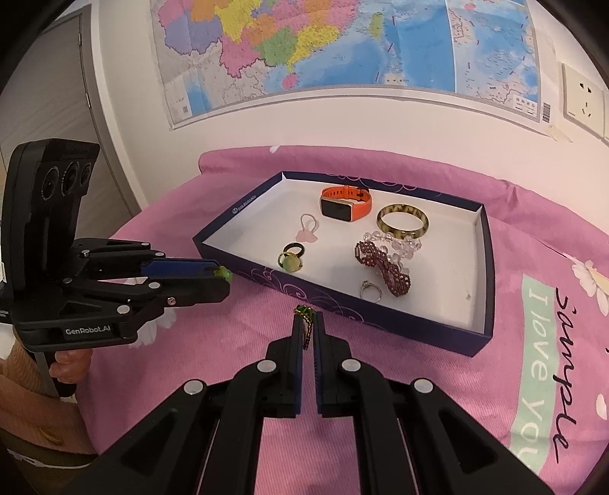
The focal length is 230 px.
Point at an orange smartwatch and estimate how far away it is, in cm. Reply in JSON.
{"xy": [335, 201], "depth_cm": 26.4}
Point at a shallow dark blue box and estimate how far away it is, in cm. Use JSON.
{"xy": [466, 341], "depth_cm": 12.5}
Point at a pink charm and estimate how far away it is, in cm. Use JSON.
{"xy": [305, 236], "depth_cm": 25.8}
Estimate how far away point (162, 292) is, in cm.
11.4
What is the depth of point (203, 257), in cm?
25.8
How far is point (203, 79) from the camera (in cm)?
40.4
